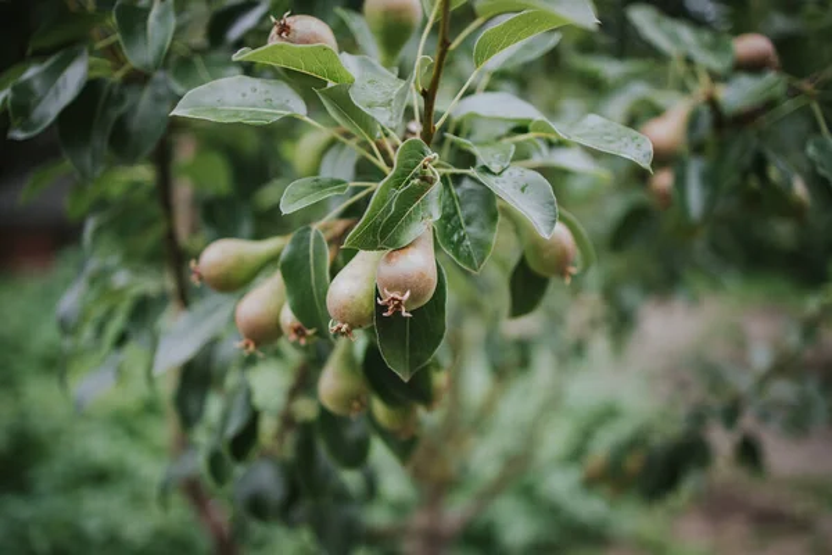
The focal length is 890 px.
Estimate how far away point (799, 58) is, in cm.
58.9
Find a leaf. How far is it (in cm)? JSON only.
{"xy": [241, 101], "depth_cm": 38.6}
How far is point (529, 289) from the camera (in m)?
0.437
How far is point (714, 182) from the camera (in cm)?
51.6
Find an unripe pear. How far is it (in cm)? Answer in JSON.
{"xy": [235, 262], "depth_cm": 42.9}
